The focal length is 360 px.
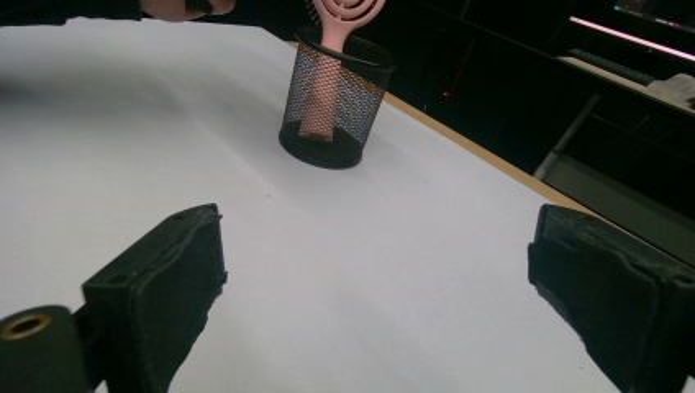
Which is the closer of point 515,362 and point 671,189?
point 515,362

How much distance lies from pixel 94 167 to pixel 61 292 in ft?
0.339

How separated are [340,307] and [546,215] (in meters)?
0.138

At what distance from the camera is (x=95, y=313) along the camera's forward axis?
56 mm

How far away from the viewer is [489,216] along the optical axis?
331mm

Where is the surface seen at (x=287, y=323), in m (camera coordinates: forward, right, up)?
(0.182, -0.030, -0.065)

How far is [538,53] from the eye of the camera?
1050 millimetres

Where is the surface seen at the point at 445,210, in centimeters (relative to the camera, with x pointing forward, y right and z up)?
(31.8, 8.8, -1.3)

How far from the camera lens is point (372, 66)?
271mm

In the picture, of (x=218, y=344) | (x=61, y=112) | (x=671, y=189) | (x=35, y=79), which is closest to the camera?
(x=218, y=344)

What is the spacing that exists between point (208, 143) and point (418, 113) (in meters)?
0.370

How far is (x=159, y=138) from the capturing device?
284 mm

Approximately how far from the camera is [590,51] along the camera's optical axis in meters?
1.368

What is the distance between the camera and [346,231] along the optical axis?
0.838 feet

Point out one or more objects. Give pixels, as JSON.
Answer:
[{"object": "mesh cup", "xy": [331, 102]}]

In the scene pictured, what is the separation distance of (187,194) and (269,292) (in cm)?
9.6

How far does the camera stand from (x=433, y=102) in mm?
1854

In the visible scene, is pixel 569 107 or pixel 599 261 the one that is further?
pixel 569 107
